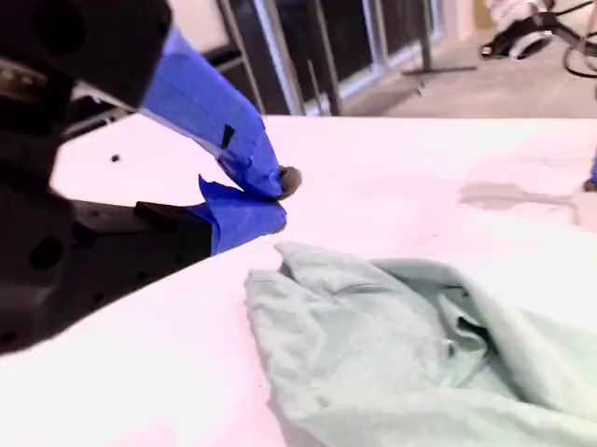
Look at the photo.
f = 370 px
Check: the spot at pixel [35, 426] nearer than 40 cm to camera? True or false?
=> True.
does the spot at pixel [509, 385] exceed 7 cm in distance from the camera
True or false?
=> True.
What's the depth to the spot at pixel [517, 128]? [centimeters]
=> Around 39.2 cm.
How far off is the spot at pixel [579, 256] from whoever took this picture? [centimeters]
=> It's roughly 22.4 cm from the lens.
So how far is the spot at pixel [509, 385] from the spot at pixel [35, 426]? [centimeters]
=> ~27.8 cm
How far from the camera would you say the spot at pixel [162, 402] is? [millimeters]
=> I'd estimate 221 mm.
